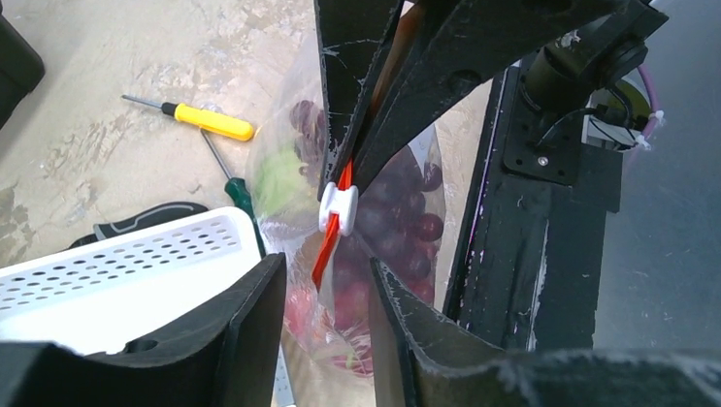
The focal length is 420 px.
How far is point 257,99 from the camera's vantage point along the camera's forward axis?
17.38 inches

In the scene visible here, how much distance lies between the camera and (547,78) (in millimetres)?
389

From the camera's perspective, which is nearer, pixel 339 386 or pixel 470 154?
pixel 339 386

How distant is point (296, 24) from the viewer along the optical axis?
479 mm

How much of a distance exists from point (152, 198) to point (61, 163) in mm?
109

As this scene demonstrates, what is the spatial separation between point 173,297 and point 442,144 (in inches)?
11.48

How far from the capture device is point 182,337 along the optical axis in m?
0.076

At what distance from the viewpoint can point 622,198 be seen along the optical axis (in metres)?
0.401

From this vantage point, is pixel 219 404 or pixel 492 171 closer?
pixel 219 404

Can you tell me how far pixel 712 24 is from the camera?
1.566 feet

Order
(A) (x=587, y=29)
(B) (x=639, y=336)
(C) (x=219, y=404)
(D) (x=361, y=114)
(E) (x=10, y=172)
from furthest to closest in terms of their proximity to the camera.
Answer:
1. (E) (x=10, y=172)
2. (B) (x=639, y=336)
3. (A) (x=587, y=29)
4. (D) (x=361, y=114)
5. (C) (x=219, y=404)

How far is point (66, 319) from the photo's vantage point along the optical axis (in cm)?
35.2

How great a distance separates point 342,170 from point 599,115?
38.4 cm

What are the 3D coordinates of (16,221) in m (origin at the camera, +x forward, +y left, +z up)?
(0.388, 0.331, -0.017)

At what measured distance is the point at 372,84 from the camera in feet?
0.359

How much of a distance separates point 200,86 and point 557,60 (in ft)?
1.153

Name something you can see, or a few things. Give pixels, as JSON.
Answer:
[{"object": "zipper", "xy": [326, 243]}]

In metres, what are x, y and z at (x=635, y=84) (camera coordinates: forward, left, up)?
(0.446, -0.291, 0.126)
